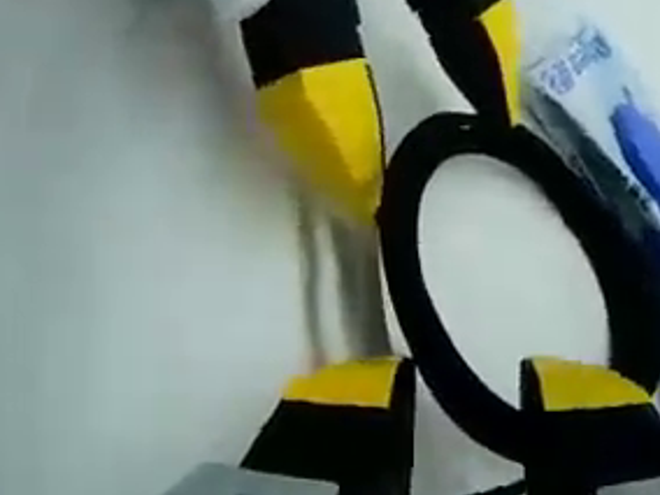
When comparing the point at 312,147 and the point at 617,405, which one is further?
the point at 312,147

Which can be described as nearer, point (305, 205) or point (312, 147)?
point (312, 147)

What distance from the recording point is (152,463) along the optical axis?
0.104 meters

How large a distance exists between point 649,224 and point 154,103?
0.698ft

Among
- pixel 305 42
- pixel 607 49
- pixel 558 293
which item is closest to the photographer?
pixel 305 42

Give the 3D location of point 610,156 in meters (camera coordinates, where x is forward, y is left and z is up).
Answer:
(0.198, -0.128, 0.039)

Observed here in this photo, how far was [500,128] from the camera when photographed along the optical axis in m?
0.179

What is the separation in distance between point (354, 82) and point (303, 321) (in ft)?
0.213

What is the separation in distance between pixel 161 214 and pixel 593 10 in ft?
1.282

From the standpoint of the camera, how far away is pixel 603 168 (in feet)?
0.663

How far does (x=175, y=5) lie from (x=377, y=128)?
0.099 m

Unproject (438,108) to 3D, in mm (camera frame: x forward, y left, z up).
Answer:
(197, -45, 58)

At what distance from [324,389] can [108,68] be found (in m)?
0.117

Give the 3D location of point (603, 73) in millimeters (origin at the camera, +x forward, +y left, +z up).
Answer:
(244, -158, 100)

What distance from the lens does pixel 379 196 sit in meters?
0.136

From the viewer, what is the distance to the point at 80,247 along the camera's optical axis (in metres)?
0.119

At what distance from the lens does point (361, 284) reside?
147 millimetres

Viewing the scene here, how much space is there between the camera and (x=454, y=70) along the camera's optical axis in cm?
16.9

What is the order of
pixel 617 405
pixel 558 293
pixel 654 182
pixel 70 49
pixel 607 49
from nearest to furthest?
pixel 617 405, pixel 70 49, pixel 558 293, pixel 654 182, pixel 607 49

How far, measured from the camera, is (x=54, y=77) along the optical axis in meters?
0.133

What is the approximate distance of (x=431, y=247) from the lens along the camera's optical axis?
163mm

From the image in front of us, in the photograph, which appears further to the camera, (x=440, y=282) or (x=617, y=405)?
(x=440, y=282)

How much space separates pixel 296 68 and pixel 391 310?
74 millimetres
